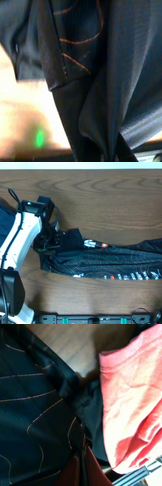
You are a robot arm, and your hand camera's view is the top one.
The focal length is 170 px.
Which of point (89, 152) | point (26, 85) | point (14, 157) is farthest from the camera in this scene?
point (14, 157)

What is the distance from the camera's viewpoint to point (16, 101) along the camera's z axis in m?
0.232

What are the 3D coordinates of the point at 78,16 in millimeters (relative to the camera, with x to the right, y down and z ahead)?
(-1, -58, 157)

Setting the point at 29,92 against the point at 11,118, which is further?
the point at 11,118

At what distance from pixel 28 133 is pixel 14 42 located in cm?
15.3

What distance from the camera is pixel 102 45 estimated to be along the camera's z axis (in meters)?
0.165

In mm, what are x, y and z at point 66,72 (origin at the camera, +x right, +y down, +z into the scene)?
(-13, -8, 161)

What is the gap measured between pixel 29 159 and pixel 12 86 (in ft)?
0.554

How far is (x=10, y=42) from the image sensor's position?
177 millimetres

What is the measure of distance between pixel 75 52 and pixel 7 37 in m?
0.066

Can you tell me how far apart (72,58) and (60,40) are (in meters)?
0.019

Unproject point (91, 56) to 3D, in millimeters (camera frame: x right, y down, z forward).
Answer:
(10, -23, 165)

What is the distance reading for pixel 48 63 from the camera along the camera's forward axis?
0.166 meters

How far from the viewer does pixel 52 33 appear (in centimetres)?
15.8

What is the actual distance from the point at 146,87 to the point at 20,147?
227 millimetres

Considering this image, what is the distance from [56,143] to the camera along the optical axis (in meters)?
0.302

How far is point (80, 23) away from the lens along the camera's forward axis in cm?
16.0

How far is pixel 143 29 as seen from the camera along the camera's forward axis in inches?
6.37

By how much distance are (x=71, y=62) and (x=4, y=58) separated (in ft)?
0.246

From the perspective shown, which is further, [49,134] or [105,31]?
[49,134]

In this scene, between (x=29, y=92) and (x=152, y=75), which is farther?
(x=29, y=92)

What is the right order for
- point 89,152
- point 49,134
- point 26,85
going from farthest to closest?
1. point 49,134
2. point 26,85
3. point 89,152

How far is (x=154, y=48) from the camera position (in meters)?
0.179
